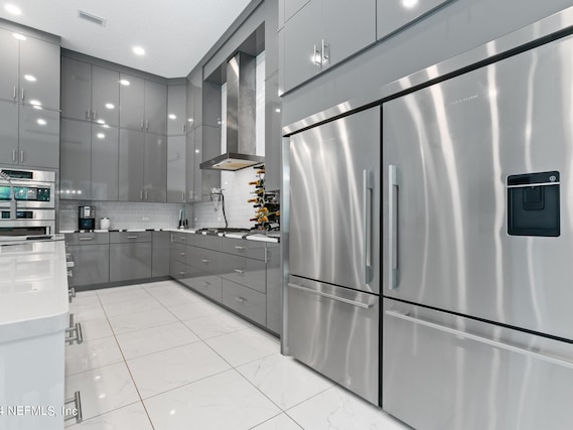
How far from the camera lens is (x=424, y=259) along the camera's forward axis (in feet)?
4.57

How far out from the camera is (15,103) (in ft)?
12.2

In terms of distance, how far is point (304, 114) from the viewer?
6.96 feet

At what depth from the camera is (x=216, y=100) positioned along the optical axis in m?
4.80

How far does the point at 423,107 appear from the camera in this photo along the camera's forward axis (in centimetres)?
140

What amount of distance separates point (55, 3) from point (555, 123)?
4575 mm

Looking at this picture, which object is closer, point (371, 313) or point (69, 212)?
point (371, 313)

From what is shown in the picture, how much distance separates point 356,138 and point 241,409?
163 centimetres

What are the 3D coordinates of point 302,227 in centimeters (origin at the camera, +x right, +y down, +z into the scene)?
(11, 8, 207)

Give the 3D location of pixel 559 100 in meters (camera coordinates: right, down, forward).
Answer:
(0.93, -0.39, 1.02)

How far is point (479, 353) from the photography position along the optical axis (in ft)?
3.95

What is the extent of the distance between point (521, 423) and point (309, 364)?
3.91 feet

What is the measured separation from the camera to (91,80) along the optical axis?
4444 millimetres

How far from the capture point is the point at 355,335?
1720 mm

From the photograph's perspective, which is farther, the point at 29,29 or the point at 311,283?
the point at 29,29

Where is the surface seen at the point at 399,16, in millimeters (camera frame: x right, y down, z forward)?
(555, -974, 1478)

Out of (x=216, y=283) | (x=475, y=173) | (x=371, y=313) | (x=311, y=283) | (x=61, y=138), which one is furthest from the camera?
(x=61, y=138)

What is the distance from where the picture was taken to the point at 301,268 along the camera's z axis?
209cm

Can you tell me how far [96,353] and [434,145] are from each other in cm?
268

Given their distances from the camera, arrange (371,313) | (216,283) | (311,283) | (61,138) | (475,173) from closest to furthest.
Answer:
(475,173)
(371,313)
(311,283)
(216,283)
(61,138)

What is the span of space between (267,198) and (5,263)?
2.45 m

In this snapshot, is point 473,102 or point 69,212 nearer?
point 473,102

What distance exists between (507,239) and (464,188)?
25cm
